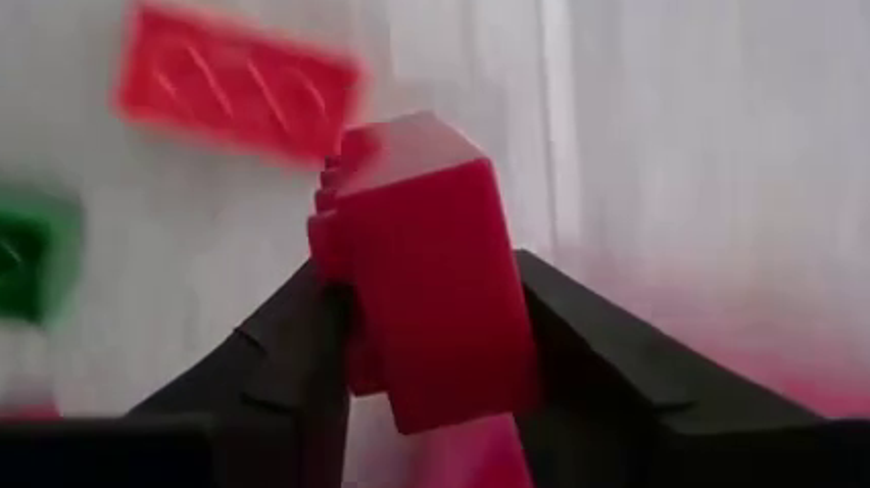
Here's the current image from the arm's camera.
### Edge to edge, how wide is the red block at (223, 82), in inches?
1.2 in.

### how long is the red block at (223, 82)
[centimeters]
6.0 cm.

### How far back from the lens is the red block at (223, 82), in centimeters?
17.7 cm.

